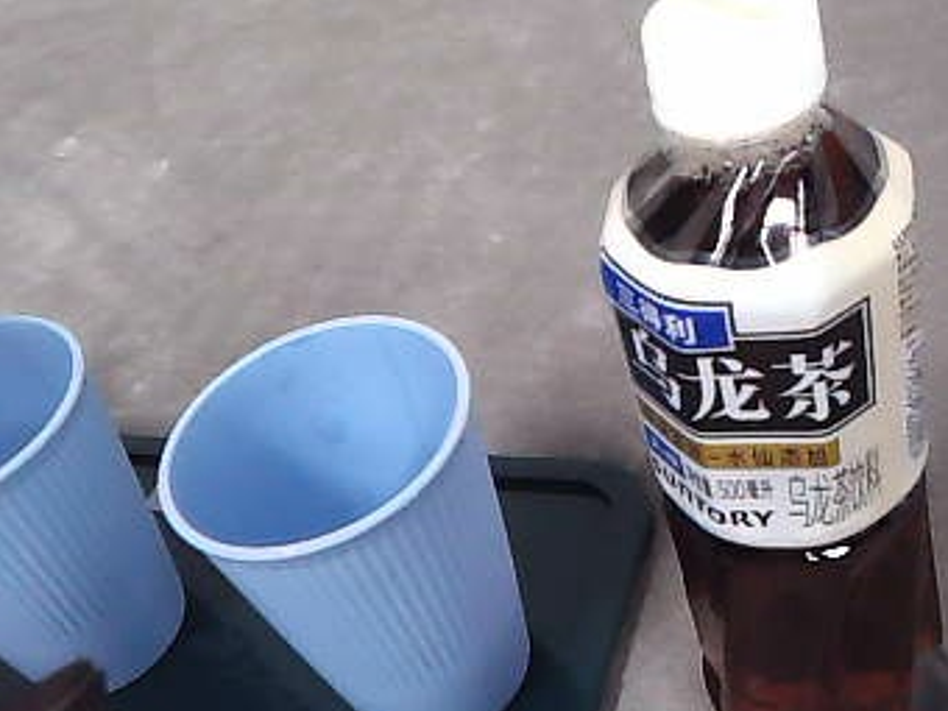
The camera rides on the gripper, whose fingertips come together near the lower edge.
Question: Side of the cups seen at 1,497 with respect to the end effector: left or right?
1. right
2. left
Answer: 2.

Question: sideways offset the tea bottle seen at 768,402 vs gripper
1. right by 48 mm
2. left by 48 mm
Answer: 1.

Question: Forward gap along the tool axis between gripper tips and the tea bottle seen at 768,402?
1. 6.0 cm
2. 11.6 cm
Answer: 2.

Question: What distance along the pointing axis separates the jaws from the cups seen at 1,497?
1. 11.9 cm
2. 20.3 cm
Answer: 2.

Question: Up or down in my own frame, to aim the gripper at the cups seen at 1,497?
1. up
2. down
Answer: 2.

